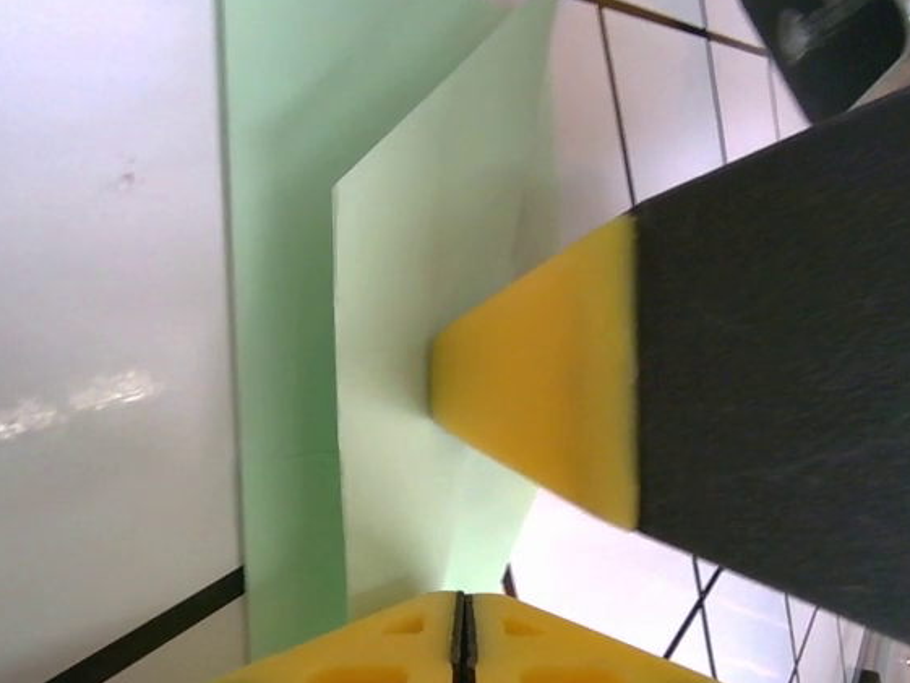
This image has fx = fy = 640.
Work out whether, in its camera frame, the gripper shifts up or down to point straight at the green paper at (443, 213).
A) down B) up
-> B
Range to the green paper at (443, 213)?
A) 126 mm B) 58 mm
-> A
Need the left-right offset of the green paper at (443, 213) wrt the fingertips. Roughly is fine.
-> Left by 4 mm.
